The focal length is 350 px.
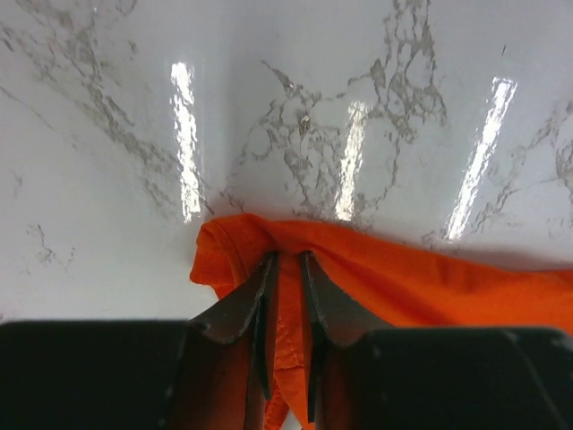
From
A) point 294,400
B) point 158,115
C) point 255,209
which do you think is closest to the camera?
point 158,115

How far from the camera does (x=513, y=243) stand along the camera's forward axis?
0.160 metres

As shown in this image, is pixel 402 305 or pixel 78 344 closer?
pixel 78 344

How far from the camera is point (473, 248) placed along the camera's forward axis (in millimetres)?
159

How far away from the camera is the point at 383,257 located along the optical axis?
150mm

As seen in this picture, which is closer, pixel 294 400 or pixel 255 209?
pixel 255 209

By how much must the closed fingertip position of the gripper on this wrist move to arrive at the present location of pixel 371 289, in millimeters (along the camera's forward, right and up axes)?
(5, 37, -14)

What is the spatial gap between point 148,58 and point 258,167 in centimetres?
5.0

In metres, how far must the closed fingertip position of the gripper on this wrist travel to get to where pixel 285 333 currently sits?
0.033

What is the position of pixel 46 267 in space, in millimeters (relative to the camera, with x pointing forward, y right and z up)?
(146, -103, -21)

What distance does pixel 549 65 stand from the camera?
121 mm

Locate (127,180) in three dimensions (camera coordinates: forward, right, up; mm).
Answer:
(130, -61, 13)

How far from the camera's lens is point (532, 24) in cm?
11.4

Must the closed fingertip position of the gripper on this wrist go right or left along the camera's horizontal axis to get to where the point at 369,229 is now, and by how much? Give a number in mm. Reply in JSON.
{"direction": "right", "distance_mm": 35}

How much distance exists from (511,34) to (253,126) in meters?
0.091

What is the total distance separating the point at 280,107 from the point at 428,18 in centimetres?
5.5

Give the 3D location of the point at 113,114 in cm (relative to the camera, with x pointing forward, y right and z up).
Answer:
(11.7, -6.0, 3.5)

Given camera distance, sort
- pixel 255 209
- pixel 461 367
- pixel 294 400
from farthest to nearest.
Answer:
1. pixel 294 400
2. pixel 255 209
3. pixel 461 367

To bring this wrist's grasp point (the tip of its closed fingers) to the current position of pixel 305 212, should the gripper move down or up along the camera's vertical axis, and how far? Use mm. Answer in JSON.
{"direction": "up", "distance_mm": 20}

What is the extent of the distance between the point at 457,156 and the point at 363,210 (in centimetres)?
4.1

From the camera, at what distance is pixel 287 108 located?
12.1 centimetres

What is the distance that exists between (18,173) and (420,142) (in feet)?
0.484

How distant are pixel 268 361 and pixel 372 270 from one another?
6.7 centimetres

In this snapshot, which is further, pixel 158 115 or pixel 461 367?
pixel 158 115

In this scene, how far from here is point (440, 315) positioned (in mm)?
162

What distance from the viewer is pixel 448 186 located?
5.59 inches

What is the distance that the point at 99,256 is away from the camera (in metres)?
0.146
